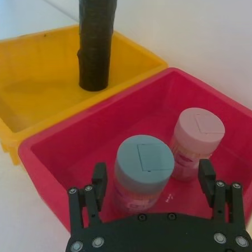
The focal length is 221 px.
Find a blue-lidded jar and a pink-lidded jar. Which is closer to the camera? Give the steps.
Blue-lidded jar: pixel (143, 171), depth ≈ 17.2 cm
Pink-lidded jar: pixel (197, 136), depth ≈ 21.2 cm
Depths: 17.2 < 21.2
Closer to the camera: blue-lidded jar
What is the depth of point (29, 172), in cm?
17.6
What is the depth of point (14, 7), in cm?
52.1
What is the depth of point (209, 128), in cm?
22.1
